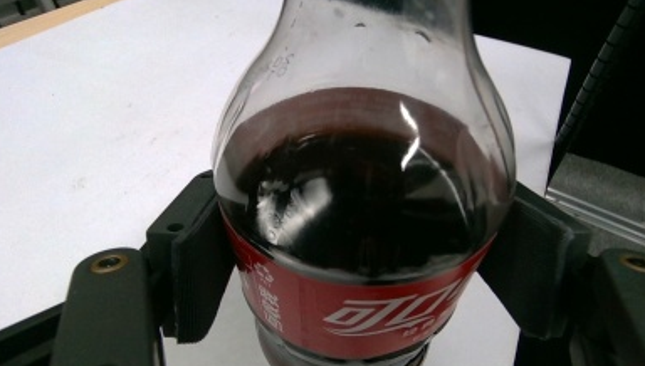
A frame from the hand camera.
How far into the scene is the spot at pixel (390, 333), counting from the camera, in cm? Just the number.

7.6

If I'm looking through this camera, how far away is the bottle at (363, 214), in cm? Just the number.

6.4

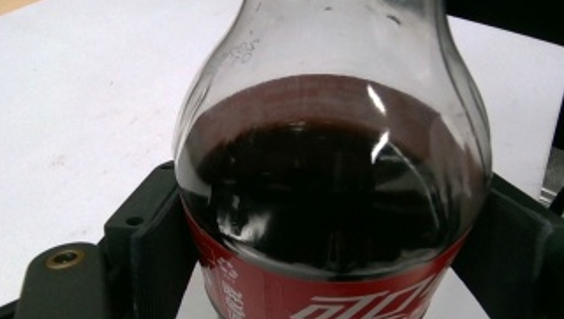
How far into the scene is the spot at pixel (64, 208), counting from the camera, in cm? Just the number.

22.2

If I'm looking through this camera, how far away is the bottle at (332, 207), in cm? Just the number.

6.5

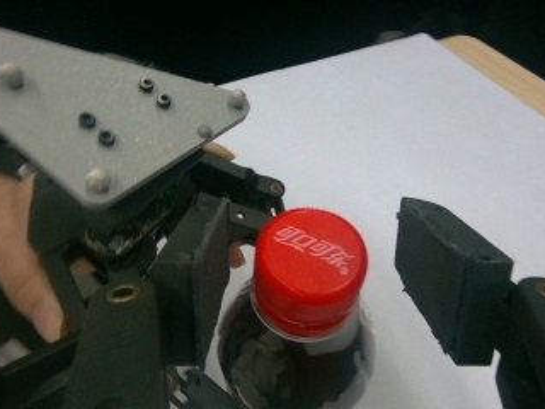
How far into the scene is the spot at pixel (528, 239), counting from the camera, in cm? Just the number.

32.4

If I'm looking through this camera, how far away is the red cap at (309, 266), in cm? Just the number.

8.7

